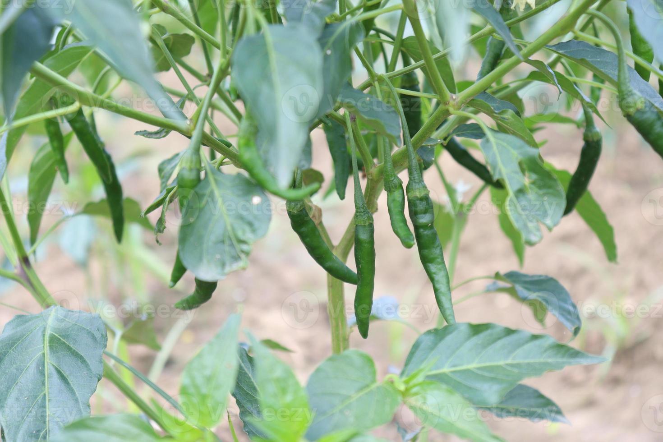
Estimate the physical length of the green chili pepper near 425,227 from the picture. -> 0.118 m
i need the depth for the green chili pepper near 425,227 -> 0.415 m
I'd like the real length of the green leaf near 487,358, please. -> 0.085 m
i wonder if the green leaf near 487,358 is wider than 0.08 m
Yes or no? -> No
The green leaf near 487,358 is how far from the camera? -> 0.386 m
